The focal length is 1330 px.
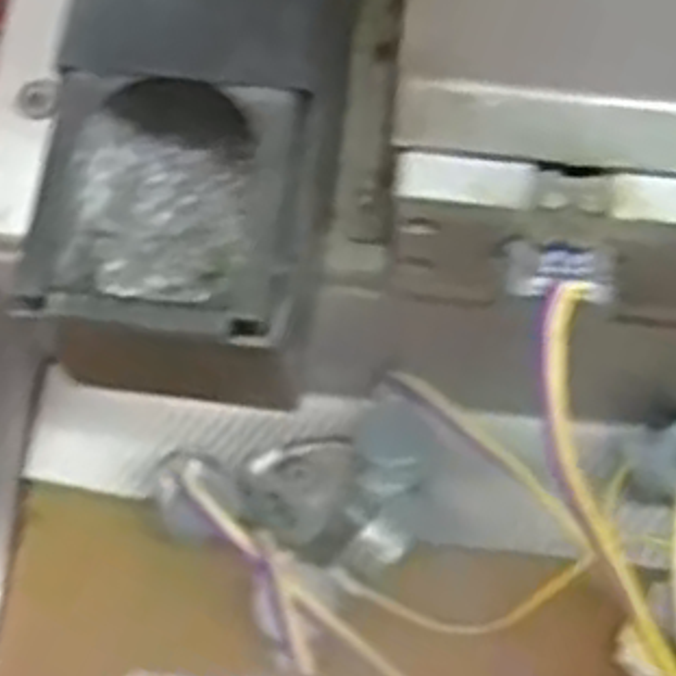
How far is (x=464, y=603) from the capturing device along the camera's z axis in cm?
39.9

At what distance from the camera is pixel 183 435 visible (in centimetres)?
41.7

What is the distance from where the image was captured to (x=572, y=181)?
26.6 centimetres

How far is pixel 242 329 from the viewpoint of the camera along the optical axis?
25.6cm

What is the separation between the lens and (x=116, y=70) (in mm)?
268

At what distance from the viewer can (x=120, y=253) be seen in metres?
0.312

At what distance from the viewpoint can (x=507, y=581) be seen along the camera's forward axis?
0.397 metres

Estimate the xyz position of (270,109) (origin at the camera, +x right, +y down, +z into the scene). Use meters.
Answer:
(-0.014, -0.046, 0.263)

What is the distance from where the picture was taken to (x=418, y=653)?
40.0 centimetres

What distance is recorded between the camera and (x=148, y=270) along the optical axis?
31.4 centimetres
